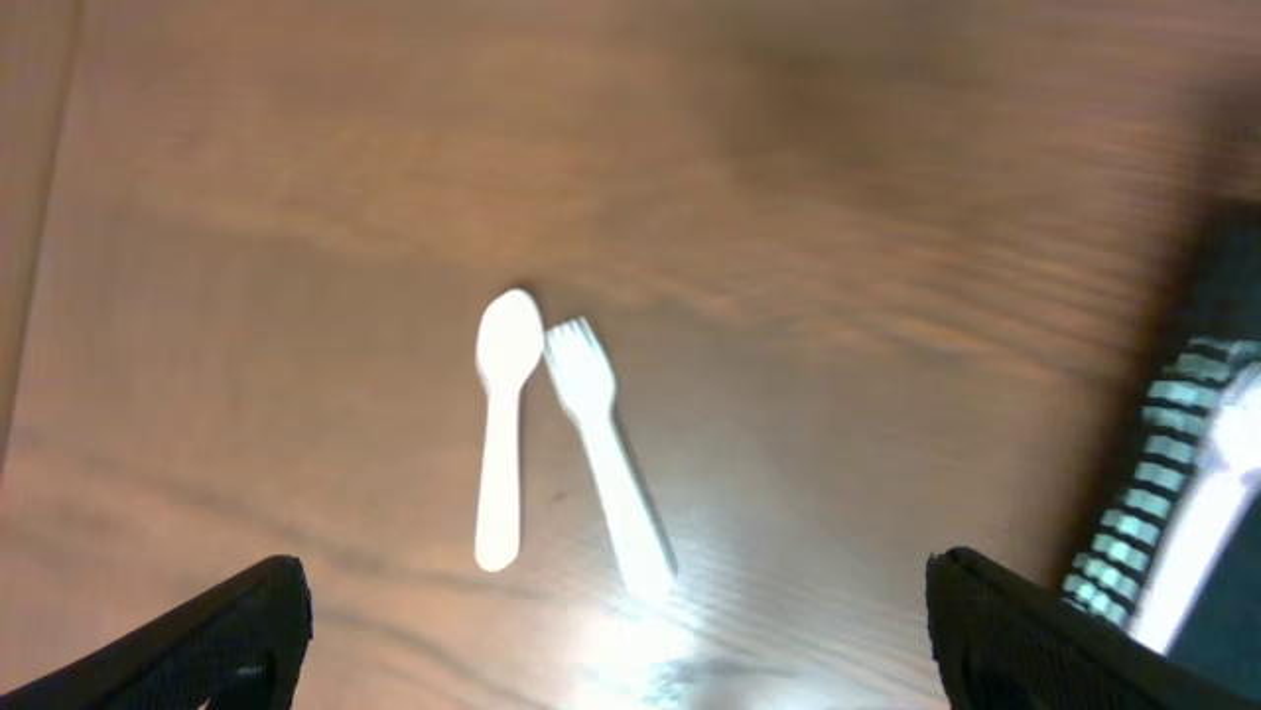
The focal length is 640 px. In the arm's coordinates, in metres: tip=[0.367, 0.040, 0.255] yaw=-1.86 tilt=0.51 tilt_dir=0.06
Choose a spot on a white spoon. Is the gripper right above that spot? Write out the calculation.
White spoon: pixel (509, 334)
Spot straight below the gripper: (723, 427)
Offset right in the image ≈ -0.126 m
Offset up in the image ≈ 0.051 m
Image right, in the arm's axes = (cos(yaw), sin(yaw)) = (cos(-1.86), sin(-1.86)) = (-0.285, -0.958)
Image up, in the arm's axes = (-sin(yaw), cos(yaw)) = (0.958, -0.285)
Move = offset right * image right + offset up * image up = -0.126 * (-0.285, -0.958) + 0.051 * (0.958, -0.285) = (0.085, 0.106) m
Goal = tip + move = (0.367, 0.040) + (0.085, 0.106) = (0.452, 0.146) m
Length of the move = sqrt(0.085^2 + 0.106^2) = 0.136 m
Lined up (within 0.02 m)? 0.136 >= 0.02, so no
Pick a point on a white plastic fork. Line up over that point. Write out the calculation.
White plastic fork: pixel (580, 367)
Spot straight below the gripper: (723, 427)
Offset right in the image ≈ -0.082 m
Offset up in the image ≈ 0.032 m
Image right, in the arm's axes = (cos(yaw), sin(yaw)) = (cos(-1.86), sin(-1.86)) = (-0.285, -0.958)
Image up, in the arm's axes = (-sin(yaw), cos(yaw)) = (0.958, -0.285)
Move = offset right * image right + offset up * image up = -0.082 * (-0.285, -0.958) + 0.032 * (0.958, -0.285) = (0.054, 0.069) m
Goal = tip + move = (0.367, 0.040) + (0.054, 0.069) = (0.421, 0.109) m
Length of the move = sqrt(0.054^2 + 0.069^2) = 0.088 m
Lined up before the move (within 0.02 m)? 0.088 >= 0.02, so no
